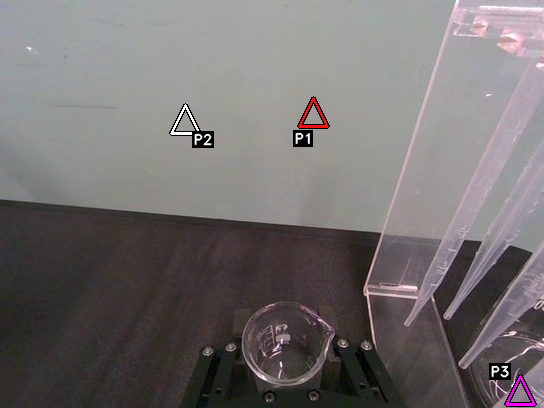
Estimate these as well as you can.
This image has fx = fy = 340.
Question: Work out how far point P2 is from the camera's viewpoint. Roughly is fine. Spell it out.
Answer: Five hundred forty-six millimetres.

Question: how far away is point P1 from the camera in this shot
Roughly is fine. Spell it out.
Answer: Five hundred fourteen millimetres.

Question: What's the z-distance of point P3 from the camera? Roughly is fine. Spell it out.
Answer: One hundred two millimetres.

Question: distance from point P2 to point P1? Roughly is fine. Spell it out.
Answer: Two hundred seven millimetres.

